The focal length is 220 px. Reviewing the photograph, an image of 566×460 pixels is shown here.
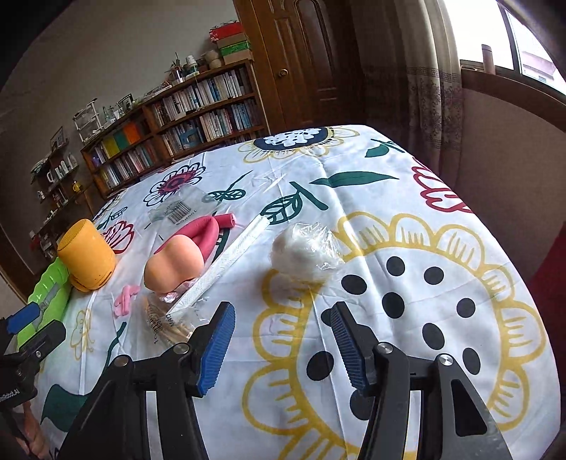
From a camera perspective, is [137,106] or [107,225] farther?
[137,106]

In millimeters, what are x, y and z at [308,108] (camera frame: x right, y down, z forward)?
(182, -1099, 1439)

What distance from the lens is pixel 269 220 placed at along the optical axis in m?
0.232

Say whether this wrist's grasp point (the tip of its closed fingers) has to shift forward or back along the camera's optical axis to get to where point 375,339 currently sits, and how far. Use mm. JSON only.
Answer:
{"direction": "back", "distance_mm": 48}

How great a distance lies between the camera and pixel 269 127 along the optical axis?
4.850 feet

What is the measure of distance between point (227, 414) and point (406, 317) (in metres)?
0.135

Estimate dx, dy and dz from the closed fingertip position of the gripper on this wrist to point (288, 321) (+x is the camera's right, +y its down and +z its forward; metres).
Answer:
(0.001, 0.014, 0.018)

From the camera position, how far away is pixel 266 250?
0.201 metres

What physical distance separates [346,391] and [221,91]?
1.656m

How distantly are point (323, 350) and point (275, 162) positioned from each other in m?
0.296

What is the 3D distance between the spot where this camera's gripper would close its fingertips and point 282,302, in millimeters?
30

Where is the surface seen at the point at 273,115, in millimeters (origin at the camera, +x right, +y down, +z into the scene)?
(-89, -1018, 1430)

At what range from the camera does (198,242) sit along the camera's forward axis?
0.207m

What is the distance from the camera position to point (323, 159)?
310 millimetres

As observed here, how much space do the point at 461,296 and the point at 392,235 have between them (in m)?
0.083

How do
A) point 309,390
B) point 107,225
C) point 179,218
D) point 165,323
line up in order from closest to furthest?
point 309,390
point 165,323
point 179,218
point 107,225

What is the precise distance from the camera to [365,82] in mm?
1153

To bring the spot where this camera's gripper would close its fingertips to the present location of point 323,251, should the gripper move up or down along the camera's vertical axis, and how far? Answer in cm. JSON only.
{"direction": "up", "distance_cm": 3.5}

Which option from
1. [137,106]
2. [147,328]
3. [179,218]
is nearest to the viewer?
[147,328]

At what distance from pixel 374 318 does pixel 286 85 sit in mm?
1734

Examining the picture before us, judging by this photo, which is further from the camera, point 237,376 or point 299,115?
point 299,115

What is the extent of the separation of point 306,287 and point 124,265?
0.245 meters

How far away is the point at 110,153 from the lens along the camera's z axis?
1304 mm

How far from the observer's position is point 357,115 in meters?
1.458

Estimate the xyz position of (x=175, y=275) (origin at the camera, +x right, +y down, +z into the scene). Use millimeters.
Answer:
(-86, 21, 156)

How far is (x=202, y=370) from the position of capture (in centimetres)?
6.7

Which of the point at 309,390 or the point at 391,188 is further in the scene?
the point at 391,188
